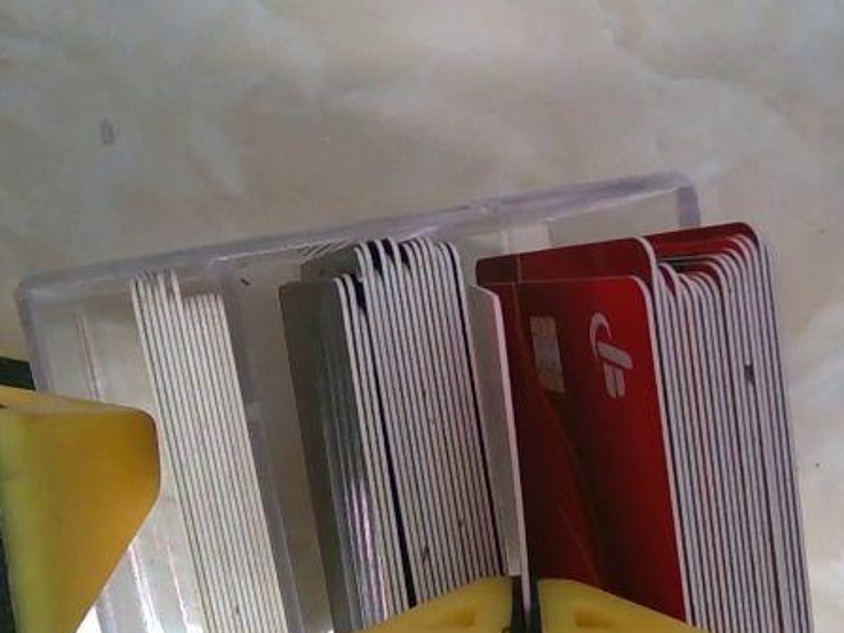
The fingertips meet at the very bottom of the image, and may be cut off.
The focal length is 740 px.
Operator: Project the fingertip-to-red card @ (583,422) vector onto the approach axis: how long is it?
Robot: 12 millimetres along the approach axis.
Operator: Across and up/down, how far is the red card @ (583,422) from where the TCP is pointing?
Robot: That's 7 millimetres to the right and 21 millimetres up.
